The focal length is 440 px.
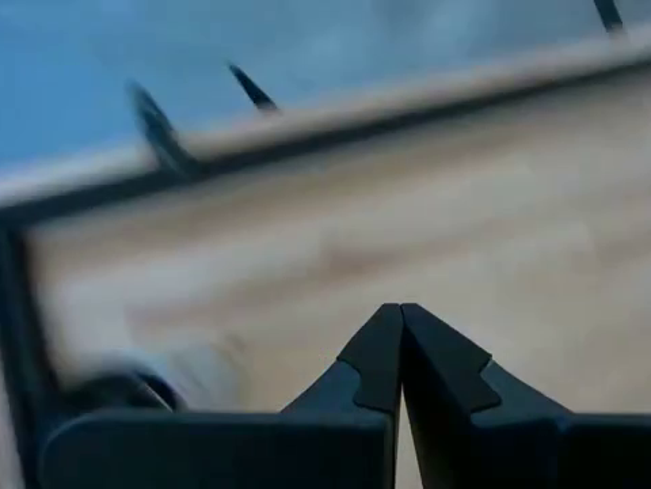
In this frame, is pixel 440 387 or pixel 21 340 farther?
pixel 21 340

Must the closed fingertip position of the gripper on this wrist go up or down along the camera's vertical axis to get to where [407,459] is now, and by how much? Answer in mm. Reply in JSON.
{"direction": "down", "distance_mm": 131}

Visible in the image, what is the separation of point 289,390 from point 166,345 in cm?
8.9

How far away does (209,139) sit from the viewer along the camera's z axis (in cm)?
32.1

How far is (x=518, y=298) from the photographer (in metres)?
0.324

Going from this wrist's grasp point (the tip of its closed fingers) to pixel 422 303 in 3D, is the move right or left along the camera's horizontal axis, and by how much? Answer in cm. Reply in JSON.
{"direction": "right", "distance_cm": 5.2}

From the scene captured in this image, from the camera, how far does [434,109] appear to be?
1.090ft

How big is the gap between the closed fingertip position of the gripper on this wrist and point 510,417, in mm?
54

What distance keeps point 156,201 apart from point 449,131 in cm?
22.6

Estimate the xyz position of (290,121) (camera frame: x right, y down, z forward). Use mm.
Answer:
(-25, -90, 328)

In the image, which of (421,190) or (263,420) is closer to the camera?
(263,420)

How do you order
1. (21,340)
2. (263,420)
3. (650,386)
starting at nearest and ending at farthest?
(263,420), (21,340), (650,386)

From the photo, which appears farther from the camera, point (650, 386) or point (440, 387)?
point (650, 386)

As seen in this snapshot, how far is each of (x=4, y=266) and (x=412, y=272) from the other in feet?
0.885

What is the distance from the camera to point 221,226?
322mm

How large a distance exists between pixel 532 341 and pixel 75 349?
322mm

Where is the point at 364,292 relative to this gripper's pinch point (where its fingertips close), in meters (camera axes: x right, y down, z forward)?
(0.009, 0.015, 0.211)

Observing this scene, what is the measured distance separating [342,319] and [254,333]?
6.2cm

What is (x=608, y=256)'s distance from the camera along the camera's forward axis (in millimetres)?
333

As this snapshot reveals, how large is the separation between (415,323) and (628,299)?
0.328 meters

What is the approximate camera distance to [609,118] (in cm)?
35.4

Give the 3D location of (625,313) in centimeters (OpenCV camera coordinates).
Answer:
(23.9, 5.4, 32.6)

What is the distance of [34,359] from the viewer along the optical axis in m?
0.292

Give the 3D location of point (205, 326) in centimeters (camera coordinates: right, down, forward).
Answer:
(-8.2, 5.7, 31.1)

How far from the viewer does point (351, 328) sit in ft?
1.033

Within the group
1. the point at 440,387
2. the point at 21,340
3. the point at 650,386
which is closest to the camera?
the point at 440,387

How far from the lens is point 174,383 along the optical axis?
30.3 centimetres
